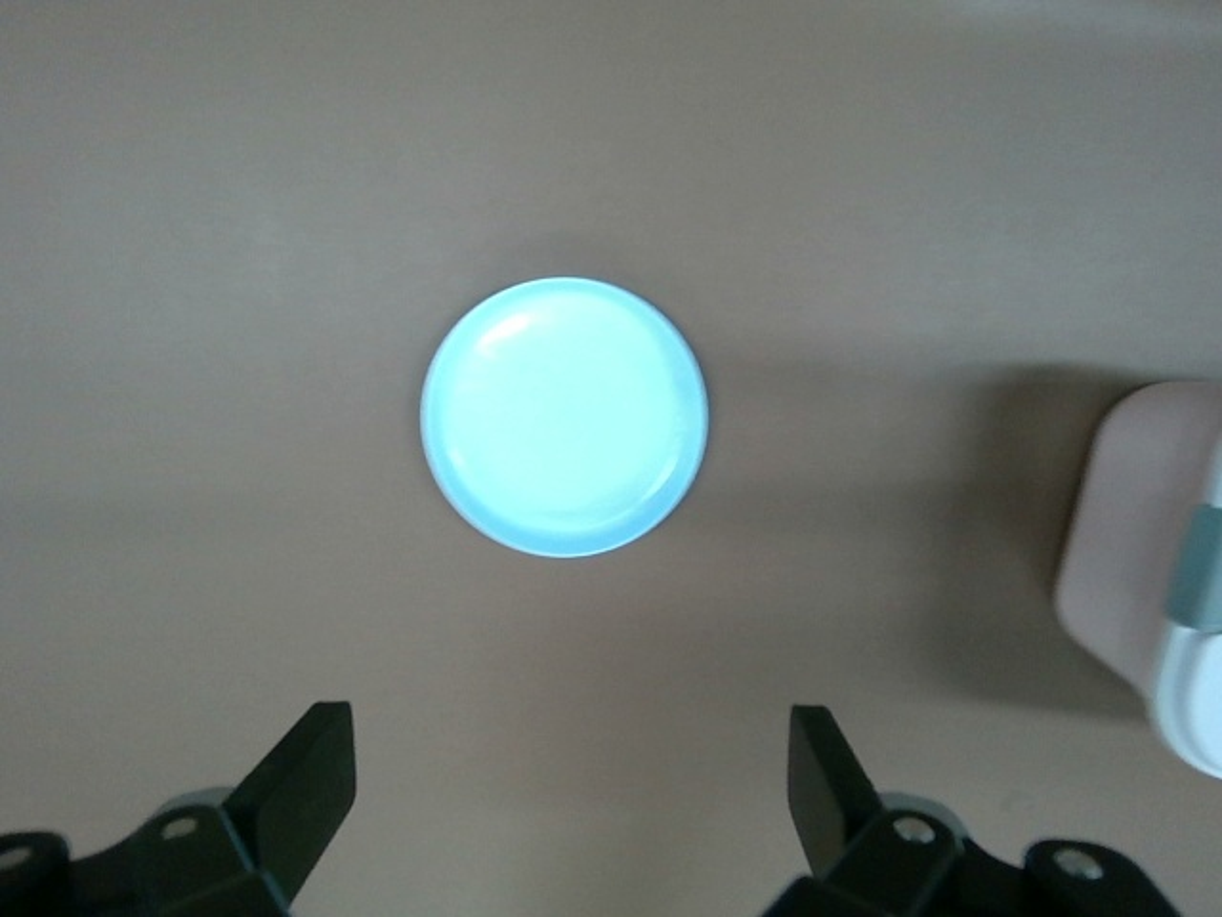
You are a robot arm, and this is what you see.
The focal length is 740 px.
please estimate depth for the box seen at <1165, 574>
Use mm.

around 415 millimeters

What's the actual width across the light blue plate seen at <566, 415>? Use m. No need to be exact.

around 0.19 meters

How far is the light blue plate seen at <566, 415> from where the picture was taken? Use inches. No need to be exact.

around 20 inches

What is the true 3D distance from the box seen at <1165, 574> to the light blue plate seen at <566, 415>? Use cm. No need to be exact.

around 37 centimeters

